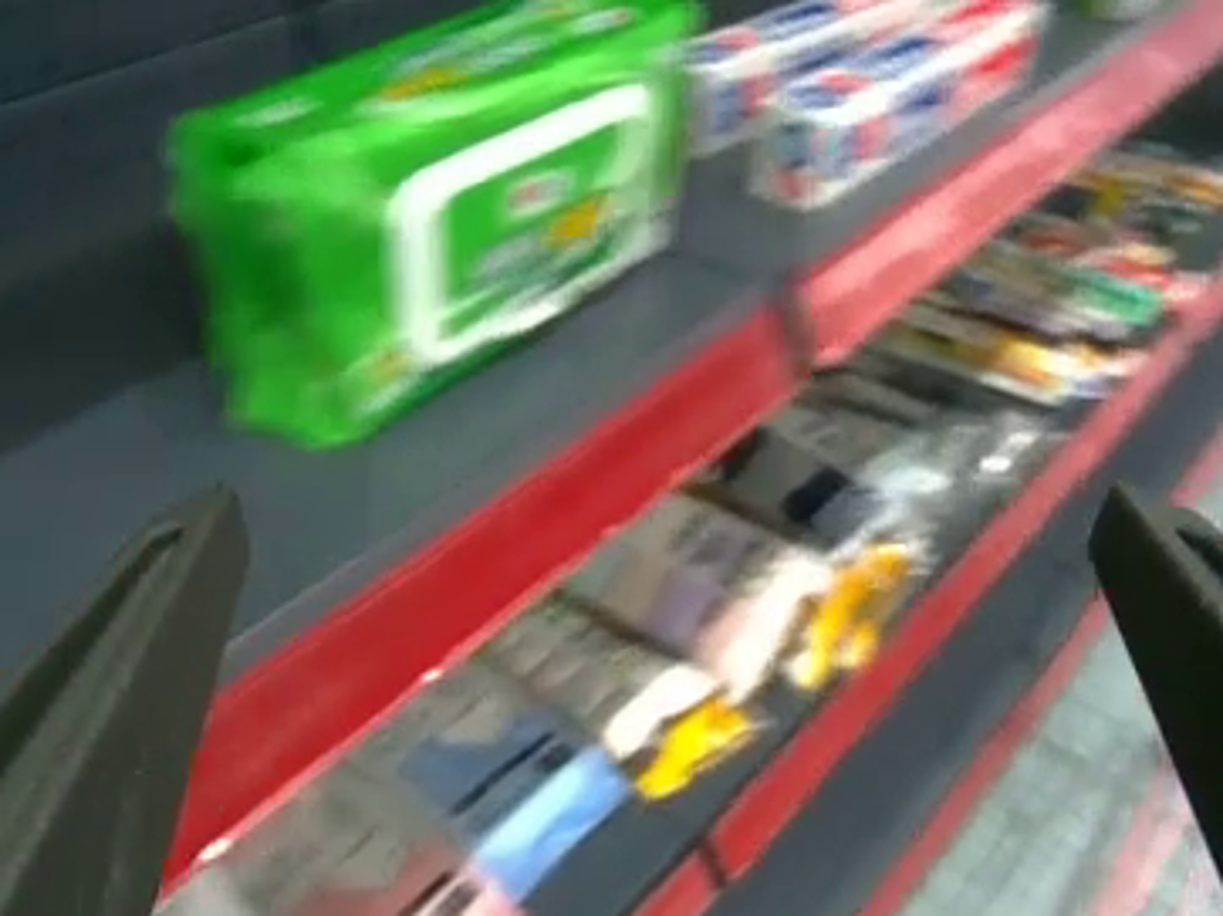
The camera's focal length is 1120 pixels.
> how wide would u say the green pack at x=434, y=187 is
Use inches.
The green pack at x=434, y=187 has a width of 4.2in.
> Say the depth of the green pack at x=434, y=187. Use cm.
Seen from the camera, the green pack at x=434, y=187 lies at a depth of 34.4cm.
